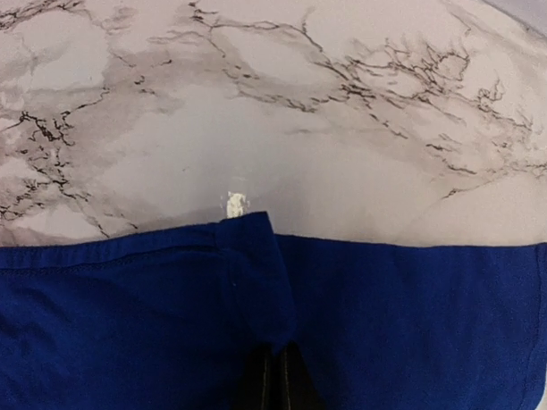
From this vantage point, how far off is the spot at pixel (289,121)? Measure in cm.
11.3 centimeters
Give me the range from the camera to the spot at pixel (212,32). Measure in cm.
11.7 centimeters
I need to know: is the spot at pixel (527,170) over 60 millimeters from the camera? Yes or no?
Yes
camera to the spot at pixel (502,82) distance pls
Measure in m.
0.135 meters
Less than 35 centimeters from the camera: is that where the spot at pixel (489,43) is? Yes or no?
Yes
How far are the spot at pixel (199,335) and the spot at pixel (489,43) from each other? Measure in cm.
21.8 centimeters
